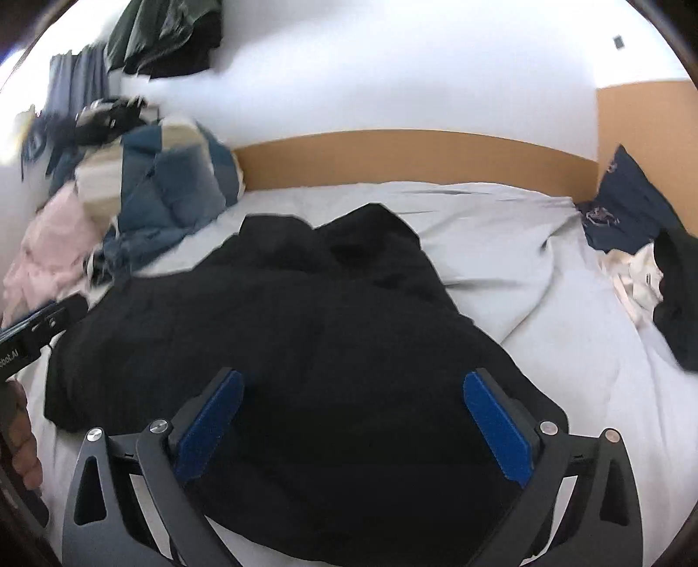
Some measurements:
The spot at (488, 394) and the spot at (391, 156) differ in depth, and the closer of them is the spot at (488, 394).
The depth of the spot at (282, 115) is 90.2 cm.
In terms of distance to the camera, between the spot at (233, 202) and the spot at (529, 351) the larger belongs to the spot at (233, 202).
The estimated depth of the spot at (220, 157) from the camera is 83.2 cm.
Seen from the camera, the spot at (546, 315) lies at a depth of 25.4 cm.
